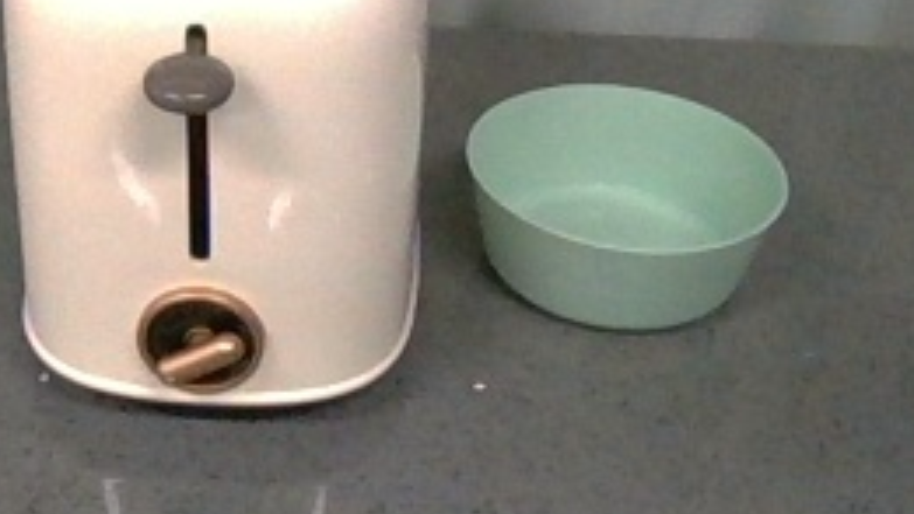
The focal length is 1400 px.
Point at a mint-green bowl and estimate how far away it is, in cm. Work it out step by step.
Pixel: (625, 204)
Endpoints: (478, 206), (782, 206)
Size in pixels = 782 - 478 = 304 px
Actual size ≈ 11.4 cm
Distance from the camera = focal length × actual size / size in pixels = 1400 × 11.4 / 304 = 52.5 cm
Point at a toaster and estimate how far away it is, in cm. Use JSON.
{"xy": [211, 57], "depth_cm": 37.9}
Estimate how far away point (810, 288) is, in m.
0.54
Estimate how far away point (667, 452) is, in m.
0.46
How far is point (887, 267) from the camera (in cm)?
55.6
